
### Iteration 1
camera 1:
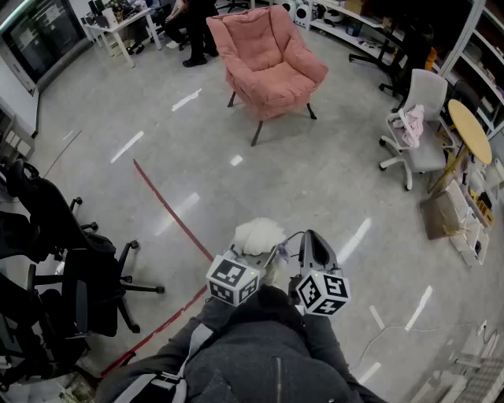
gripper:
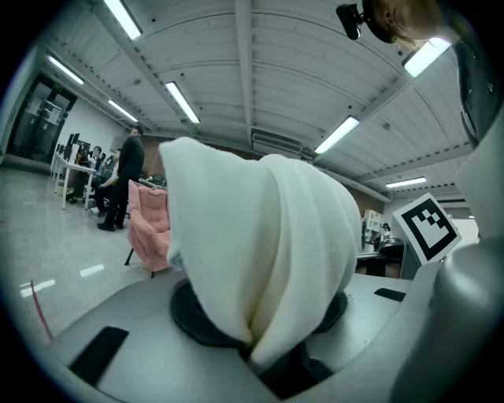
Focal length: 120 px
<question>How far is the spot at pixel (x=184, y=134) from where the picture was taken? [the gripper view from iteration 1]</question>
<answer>11.4 ft</answer>
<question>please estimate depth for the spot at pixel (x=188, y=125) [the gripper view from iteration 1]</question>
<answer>9.9 ft</answer>

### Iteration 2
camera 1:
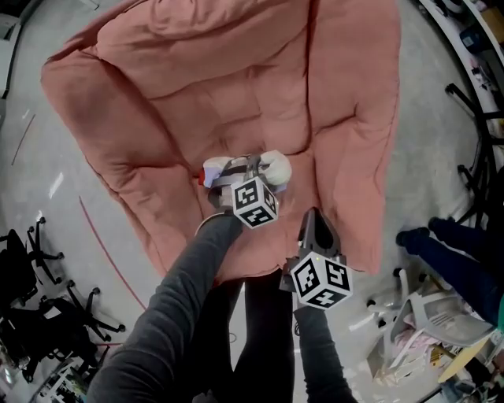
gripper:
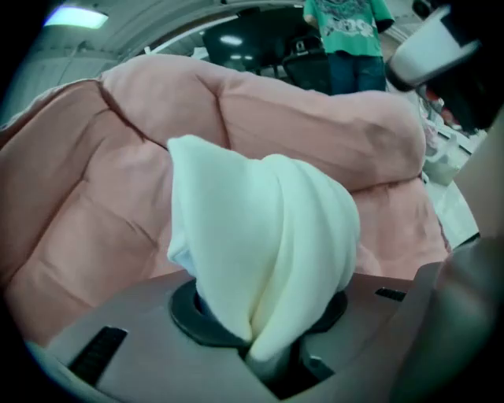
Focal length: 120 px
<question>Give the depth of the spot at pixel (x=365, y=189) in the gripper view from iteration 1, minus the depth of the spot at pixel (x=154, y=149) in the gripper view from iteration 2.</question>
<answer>10.0 ft</answer>
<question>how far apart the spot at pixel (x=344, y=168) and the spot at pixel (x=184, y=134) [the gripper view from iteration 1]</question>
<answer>17.9 ft</answer>
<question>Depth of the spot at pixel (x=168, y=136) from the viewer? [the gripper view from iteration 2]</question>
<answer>0.4 ft</answer>
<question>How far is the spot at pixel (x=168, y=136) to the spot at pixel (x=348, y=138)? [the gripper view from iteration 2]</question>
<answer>0.8 ft</answer>
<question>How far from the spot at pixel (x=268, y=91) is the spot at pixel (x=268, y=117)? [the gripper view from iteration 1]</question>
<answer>2.3 ft</answer>
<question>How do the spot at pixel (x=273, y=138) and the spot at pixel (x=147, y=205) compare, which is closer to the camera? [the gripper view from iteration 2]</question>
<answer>The spot at pixel (x=147, y=205)</answer>
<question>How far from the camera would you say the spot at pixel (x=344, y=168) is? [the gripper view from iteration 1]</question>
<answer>10.6 ft</answer>
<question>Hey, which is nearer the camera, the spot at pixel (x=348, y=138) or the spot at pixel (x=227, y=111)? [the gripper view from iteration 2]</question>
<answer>The spot at pixel (x=348, y=138)</answer>
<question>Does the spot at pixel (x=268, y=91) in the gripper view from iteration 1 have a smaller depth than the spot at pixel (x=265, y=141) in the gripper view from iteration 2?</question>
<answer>No</answer>
